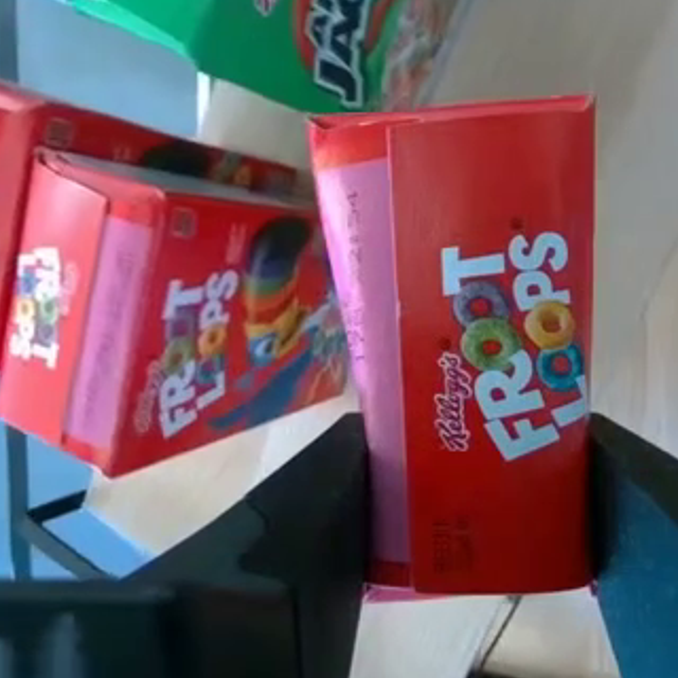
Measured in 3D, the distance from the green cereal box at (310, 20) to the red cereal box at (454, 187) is 11.0 centimetres.
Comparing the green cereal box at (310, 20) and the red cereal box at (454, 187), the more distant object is the green cereal box.
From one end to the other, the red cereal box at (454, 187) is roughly 6.4 centimetres.
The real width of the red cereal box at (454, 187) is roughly 3.1 centimetres.
